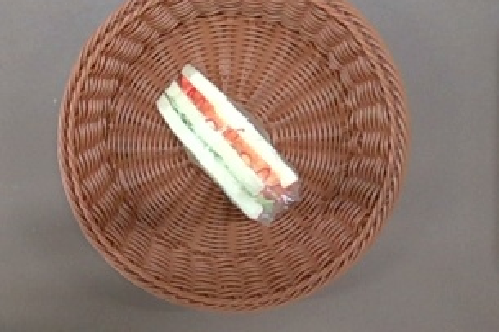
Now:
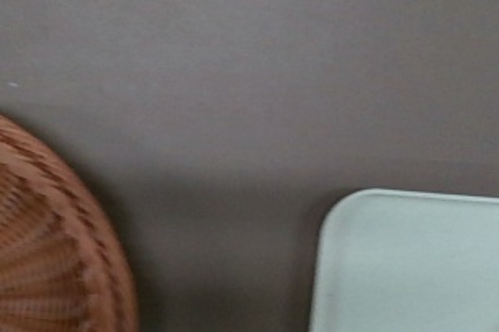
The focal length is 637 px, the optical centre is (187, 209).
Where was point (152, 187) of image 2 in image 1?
[387, 24]
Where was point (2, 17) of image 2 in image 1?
out of view
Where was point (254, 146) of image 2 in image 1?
out of view
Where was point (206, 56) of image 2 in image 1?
out of view
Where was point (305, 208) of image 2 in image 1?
out of view
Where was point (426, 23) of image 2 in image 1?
out of view
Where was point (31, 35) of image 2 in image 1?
out of view
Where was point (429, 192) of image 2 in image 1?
out of view
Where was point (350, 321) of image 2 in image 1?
out of view
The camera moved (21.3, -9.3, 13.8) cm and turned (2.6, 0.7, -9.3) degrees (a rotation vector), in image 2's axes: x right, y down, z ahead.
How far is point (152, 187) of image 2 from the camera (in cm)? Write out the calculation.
In image 1: (387, 24)
Lens distortion: small
Corrected for the turn = (387, 24) rotated by (-2.6, -0.7, 9.3) degrees = (401, 89)
Parallax in x = 401 - 152 = 249 px
Pixels from centre = 401 - 187 = 214 px
Depth = (focal length × move right - pixels from centre × move ahead) / parallax = (637 × 21.3 - 214 × 13.8) / 249 = (13568.1 - 2953.2) / 249 = 10614.9 / 249 = 42.6 cm
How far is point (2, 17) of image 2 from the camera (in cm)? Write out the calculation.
In image 1: out of view, so can't triangulate
Depth ≈ 40.8 cm
